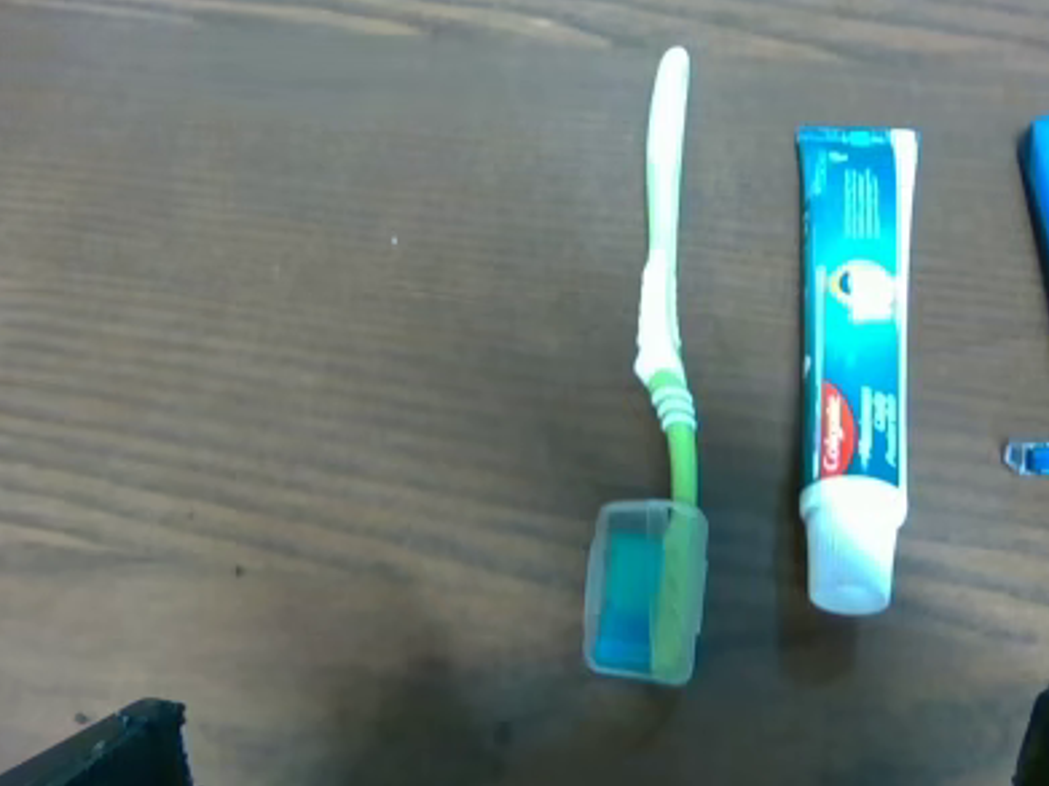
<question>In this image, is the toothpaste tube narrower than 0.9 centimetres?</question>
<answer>no</answer>
